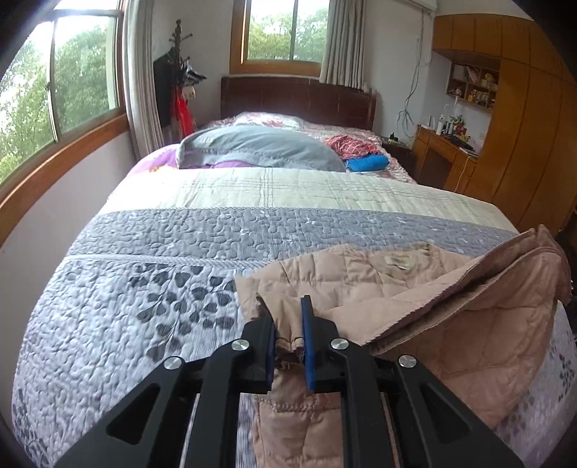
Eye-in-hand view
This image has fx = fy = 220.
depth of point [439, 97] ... 1.991 meters
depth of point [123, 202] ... 0.466 meters
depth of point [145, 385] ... 0.049 meters
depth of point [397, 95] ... 2.111 meters
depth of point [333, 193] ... 0.531 meters
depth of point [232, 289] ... 0.314 meters
